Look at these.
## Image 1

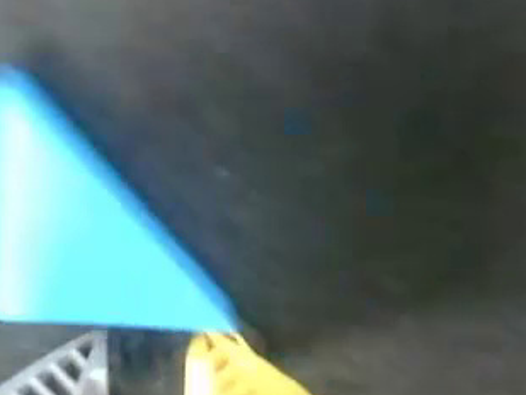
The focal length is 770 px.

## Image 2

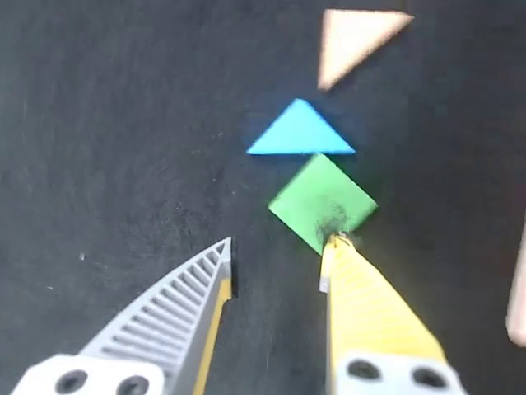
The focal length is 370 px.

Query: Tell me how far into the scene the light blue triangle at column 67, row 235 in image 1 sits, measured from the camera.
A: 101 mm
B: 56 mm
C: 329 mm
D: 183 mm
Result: A
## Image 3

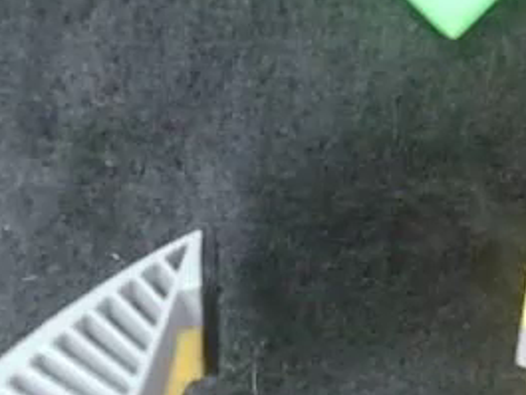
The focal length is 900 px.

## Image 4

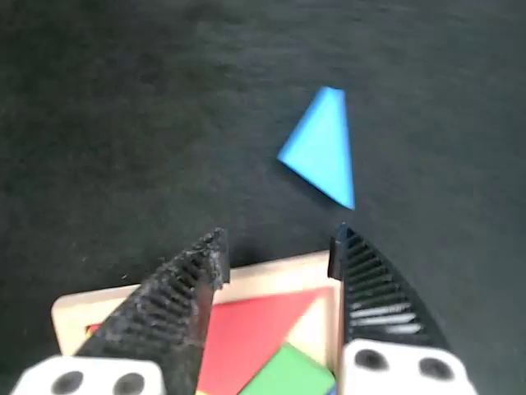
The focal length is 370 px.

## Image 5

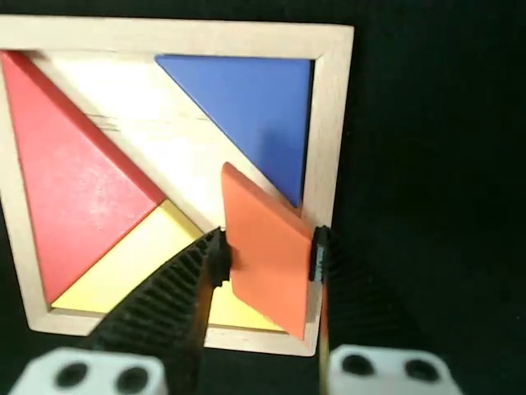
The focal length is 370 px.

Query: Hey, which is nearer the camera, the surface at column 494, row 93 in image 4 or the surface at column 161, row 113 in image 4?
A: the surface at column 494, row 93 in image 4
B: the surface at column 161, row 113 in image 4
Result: B
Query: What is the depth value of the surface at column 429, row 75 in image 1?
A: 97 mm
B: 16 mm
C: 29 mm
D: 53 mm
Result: A
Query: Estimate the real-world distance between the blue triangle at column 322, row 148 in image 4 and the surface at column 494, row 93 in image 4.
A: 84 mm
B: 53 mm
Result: A
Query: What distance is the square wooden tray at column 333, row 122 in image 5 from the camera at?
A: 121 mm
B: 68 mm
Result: A
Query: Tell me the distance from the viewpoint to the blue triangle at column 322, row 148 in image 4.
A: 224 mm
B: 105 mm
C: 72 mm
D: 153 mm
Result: D
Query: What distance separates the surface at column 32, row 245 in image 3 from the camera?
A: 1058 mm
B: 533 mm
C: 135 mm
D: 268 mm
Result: C
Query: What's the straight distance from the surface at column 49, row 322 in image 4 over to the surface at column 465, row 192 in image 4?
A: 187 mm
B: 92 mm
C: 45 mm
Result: A
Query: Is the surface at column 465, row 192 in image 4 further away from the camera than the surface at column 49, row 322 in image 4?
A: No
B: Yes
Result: B
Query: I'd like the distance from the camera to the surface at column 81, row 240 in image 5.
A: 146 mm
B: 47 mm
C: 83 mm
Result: A
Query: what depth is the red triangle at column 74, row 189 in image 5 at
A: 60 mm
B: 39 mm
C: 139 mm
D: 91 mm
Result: C
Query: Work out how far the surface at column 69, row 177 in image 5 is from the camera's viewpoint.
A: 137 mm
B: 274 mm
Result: A
